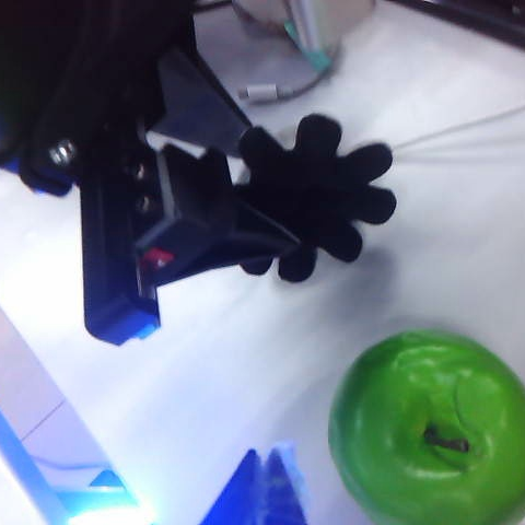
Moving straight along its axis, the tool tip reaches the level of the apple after six centimetres.
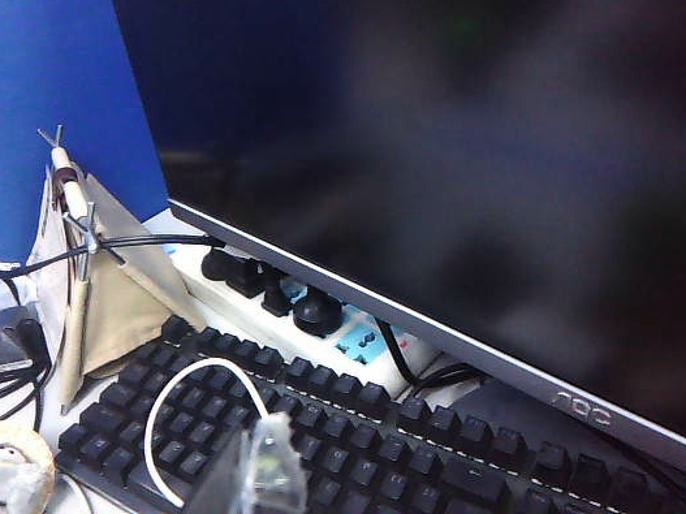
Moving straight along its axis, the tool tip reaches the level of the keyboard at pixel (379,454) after sixteen centimetres.
